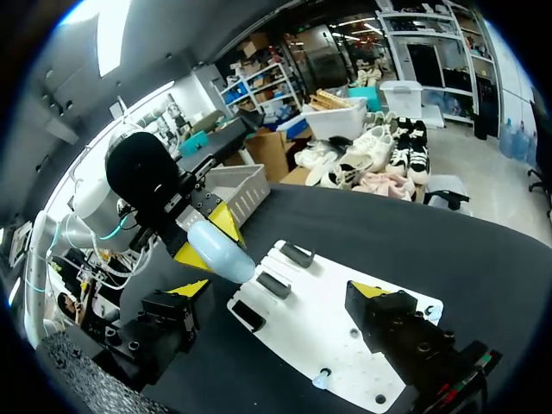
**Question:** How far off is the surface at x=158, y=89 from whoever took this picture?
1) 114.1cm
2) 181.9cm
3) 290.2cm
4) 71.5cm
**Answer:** 3) 290.2cm

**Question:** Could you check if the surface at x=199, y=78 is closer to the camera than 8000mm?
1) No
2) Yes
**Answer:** 2) Yes

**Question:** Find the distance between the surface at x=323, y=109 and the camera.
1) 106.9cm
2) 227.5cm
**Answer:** 1) 106.9cm

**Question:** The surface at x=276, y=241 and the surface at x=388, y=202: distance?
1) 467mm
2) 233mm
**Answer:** 2) 233mm

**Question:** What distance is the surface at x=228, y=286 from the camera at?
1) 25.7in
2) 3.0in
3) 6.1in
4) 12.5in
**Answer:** 4) 12.5in

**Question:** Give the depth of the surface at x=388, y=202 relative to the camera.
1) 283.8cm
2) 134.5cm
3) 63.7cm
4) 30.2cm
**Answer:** 4) 30.2cm

